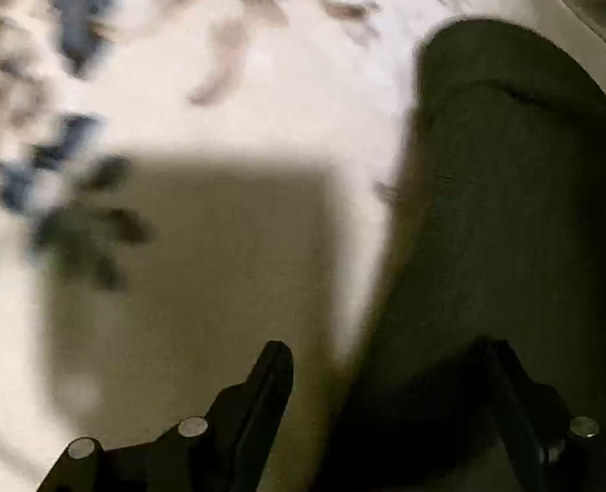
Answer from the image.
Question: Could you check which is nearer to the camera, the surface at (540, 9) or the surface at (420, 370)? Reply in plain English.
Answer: That's the surface at (420, 370).

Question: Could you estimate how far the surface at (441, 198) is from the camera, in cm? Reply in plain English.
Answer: 14.5 cm.

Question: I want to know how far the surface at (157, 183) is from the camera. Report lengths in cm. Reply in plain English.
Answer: Estimated at 13.7 cm.

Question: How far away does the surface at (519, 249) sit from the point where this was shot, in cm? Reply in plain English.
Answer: Maybe 13.6 cm.

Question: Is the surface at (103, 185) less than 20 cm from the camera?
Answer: yep

